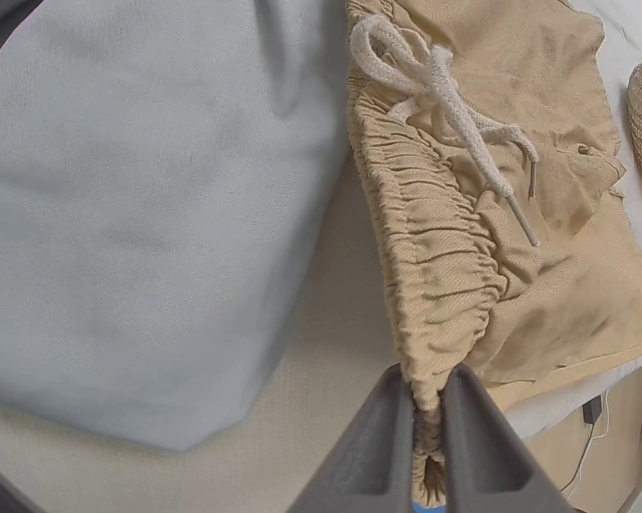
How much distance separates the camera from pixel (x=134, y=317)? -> It's 10.4cm away.
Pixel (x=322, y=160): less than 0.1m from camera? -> no
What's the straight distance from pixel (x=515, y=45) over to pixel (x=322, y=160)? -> Close to 23.9cm.
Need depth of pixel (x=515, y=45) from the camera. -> The camera is 23.2cm from pixel (x=515, y=45).
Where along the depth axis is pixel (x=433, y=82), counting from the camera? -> Approximately 11.9cm.
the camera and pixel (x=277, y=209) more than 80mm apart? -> yes
